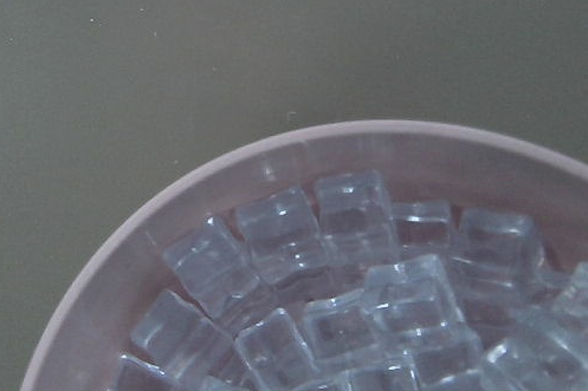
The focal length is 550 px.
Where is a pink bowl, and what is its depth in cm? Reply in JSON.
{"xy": [427, 160], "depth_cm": 15.6}
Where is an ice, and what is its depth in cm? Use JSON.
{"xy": [208, 260], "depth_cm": 17.8}
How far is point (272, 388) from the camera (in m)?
0.175
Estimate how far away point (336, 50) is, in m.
0.243
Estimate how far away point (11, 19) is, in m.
0.274
